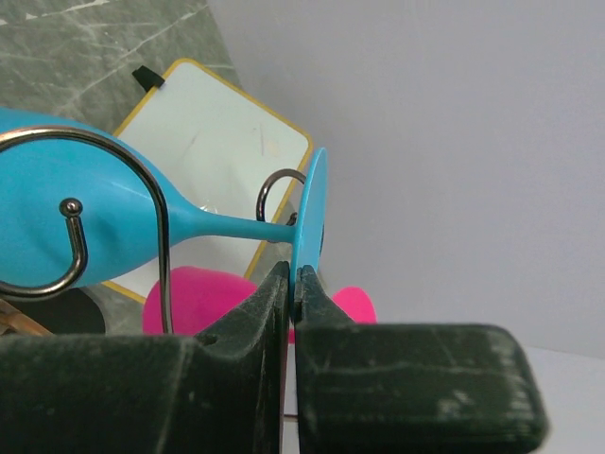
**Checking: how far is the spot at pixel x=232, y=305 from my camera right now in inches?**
10.9

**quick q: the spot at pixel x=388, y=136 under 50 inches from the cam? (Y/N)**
Y

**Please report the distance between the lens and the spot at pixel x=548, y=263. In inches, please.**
20.2

